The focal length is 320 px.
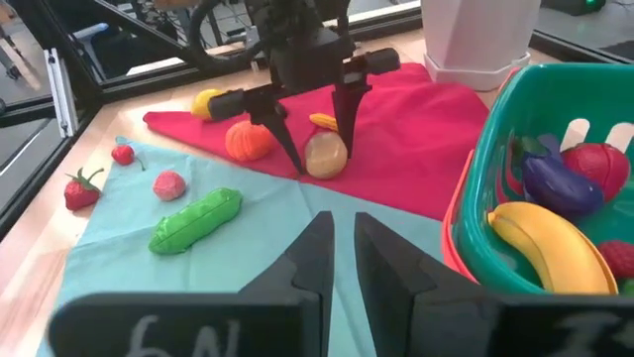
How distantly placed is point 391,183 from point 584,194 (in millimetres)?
143

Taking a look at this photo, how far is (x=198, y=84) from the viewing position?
23.36 inches

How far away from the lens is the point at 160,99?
0.571 m

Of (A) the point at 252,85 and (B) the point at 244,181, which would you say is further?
(A) the point at 252,85

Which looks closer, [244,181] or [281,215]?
[281,215]

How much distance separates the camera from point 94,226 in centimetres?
33.1

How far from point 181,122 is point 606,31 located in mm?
3183

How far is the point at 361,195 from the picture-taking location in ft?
0.976

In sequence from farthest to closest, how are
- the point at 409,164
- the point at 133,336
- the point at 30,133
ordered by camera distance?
the point at 30,133 > the point at 409,164 > the point at 133,336

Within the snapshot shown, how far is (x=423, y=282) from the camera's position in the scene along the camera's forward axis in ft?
0.205

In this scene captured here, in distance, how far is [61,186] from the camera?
0.408 m

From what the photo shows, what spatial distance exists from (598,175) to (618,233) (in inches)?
1.69

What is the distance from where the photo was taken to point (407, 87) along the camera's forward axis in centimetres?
42.9

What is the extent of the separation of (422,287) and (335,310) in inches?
6.78

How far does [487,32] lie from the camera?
1.197 ft

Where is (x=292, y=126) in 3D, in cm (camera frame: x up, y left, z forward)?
(6.3, 2.9, 41.1)

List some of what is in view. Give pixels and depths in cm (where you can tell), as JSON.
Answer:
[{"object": "eggplant", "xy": [560, 183], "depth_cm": 22.7}, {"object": "banana", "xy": [545, 249], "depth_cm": 19.7}, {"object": "lemon", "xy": [203, 101]}, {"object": "green pod", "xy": [195, 220], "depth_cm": 28.4}, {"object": "strawberry", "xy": [82, 188], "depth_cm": 35.6}, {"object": "small red berry", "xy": [122, 153], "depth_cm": 40.6}]

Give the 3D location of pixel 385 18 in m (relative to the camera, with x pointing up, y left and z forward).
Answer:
(0.318, -0.141, 0.644)
